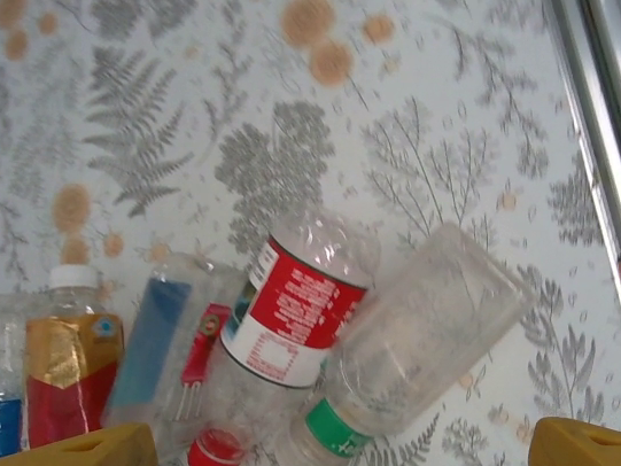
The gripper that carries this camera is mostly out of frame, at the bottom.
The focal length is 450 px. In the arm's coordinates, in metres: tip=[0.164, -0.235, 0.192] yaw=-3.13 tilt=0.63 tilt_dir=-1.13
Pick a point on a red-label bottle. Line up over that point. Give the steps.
Red-label bottle: pixel (299, 310)
Going straight down, the gripper lands at: (428, 374)
Offset right in the image ≈ -0.059 m
Offset up in the image ≈ 0.035 m
Image right, in the arm's axes = (cos(yaw), sin(yaw)) = (cos(-3.13), sin(-3.13)) = (-1.000, -0.012)
Image up, in the arm's axes = (-sin(yaw), cos(yaw)) = (0.012, -1.000)
Move = offset right × image right + offset up × image up = -0.059 × (-1.000, -0.012) + 0.035 × (0.012, -1.000) = (0.059, -0.034) m
New position = tip + move = (0.164, -0.235) + (0.059, -0.034) = (0.223, -0.269) m
Distance to move = √(0.059² + (-0.034)²) = 0.068 m
Already lined up (within 0.02 m)? 0.068 ≥ 0.02, so no
